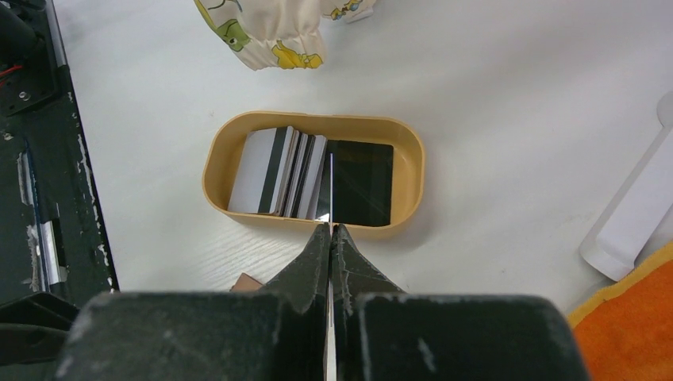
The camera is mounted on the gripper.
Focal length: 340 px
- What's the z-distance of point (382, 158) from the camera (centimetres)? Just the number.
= 32.5
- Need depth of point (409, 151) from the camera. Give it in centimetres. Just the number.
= 31.5
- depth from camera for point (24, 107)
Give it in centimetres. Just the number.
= 40.4
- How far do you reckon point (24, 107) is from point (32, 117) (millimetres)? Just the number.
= 14
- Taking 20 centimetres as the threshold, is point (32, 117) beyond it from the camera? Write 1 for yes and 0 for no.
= 1
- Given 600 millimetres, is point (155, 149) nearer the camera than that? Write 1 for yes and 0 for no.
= 1
